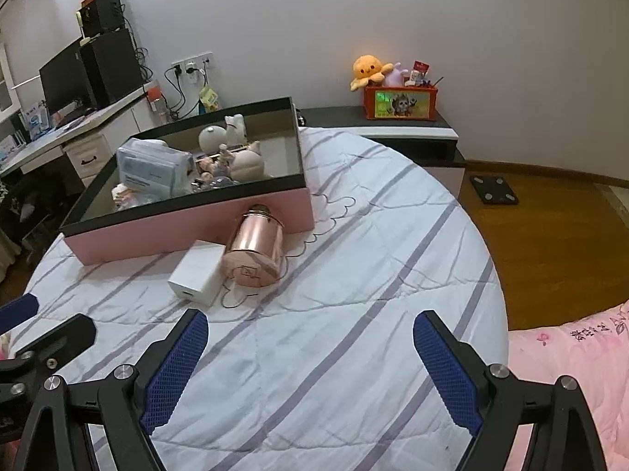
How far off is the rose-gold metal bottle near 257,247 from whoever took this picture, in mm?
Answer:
Looks like 205 mm.
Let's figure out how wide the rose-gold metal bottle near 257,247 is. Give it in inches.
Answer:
1.6 in, roughly.
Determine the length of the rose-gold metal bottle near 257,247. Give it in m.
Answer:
0.066 m.
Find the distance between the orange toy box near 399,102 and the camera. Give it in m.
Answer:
The depth is 1.104 m.
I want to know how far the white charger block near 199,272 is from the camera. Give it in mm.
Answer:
214 mm, roughly.
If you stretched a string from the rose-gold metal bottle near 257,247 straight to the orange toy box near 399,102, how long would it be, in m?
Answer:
approx 1.168 m
